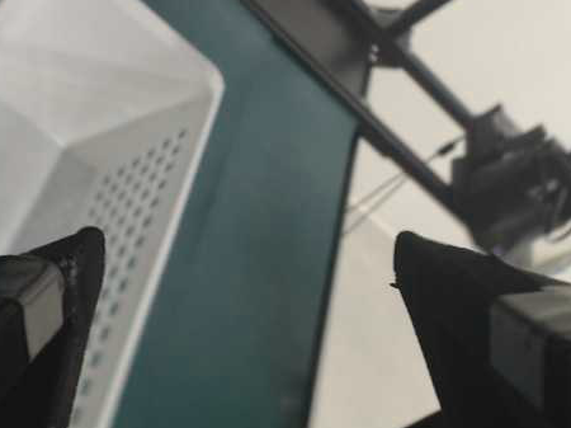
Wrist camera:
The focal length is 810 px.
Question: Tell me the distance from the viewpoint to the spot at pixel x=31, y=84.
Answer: 0.537 m

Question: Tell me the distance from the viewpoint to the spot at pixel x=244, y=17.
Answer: 0.793 m

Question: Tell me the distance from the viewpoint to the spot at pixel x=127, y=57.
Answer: 0.518 m

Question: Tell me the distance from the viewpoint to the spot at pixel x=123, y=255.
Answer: 0.454 m

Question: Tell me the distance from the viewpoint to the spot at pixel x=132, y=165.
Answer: 0.532 m

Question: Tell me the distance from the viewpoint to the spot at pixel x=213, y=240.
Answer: 0.638 m

